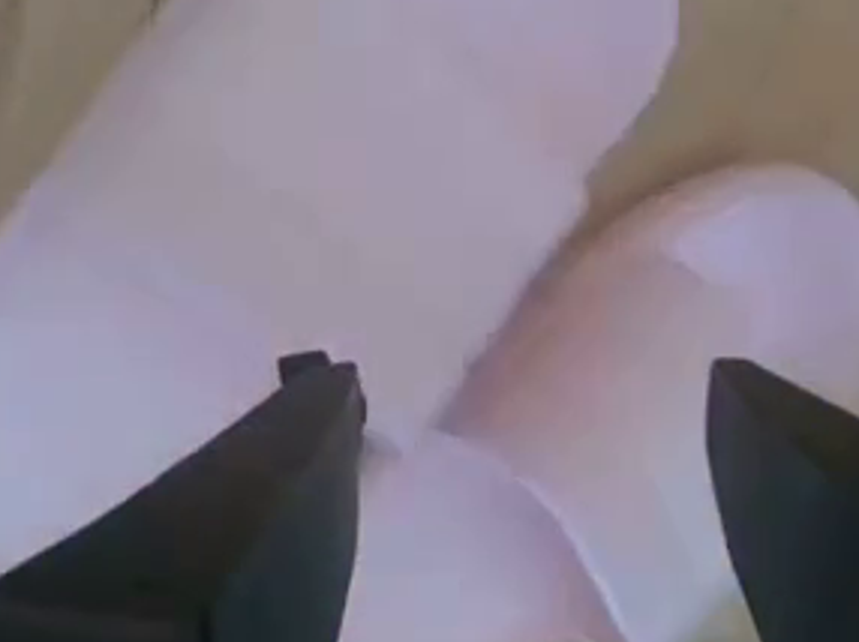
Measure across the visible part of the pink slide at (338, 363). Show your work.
Physical size ~ 19.8 cm
Endpoints: (64, 153), (686, 630)
Apparent size = sqrt((686 - 64)**2 + (630 - 153)**2) = 784 px
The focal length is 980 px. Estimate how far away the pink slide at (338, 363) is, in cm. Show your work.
Distance = focal length * physical size / apparent size = 980 * 19.8 / 784 = 24.8 cm
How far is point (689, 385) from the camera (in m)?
0.240
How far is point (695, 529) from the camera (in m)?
0.250
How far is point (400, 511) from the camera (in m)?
0.249
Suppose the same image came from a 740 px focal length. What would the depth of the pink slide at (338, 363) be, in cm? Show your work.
Distance = focal length * physical size / apparent size = 740 * 19.8 / 784 = 18.7 cm
